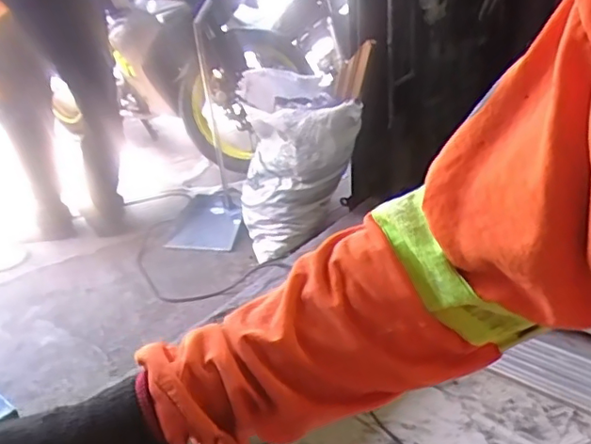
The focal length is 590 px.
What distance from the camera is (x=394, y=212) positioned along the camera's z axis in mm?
361

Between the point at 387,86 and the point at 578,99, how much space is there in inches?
64.20

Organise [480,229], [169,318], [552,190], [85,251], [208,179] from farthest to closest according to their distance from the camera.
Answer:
1. [208,179]
2. [85,251]
3. [169,318]
4. [480,229]
5. [552,190]

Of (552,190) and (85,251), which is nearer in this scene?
(552,190)

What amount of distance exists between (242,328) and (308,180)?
4.734 ft

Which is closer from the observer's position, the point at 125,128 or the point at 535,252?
the point at 535,252

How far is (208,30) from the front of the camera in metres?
2.379

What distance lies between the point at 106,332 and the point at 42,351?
16.4 centimetres

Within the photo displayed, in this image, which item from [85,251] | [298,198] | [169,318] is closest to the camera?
[169,318]

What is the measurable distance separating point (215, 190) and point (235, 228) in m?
0.321

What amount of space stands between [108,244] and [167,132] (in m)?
0.783

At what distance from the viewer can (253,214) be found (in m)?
1.856

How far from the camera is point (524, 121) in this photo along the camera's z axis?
28.8cm

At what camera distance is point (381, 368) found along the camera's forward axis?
0.361 metres

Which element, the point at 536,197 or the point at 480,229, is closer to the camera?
the point at 536,197

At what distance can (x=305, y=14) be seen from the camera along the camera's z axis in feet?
9.203

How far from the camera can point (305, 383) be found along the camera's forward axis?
0.358 meters

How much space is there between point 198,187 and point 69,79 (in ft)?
1.979

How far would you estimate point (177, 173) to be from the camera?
286.5cm

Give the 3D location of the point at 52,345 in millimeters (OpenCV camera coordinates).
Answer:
(-640, 326, 1556)

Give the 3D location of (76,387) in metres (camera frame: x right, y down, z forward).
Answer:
(-0.526, 0.397, 1.423)

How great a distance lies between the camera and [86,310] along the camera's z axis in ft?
5.530

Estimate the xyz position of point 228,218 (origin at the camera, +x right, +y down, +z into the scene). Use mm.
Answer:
(-244, -12, 2145)
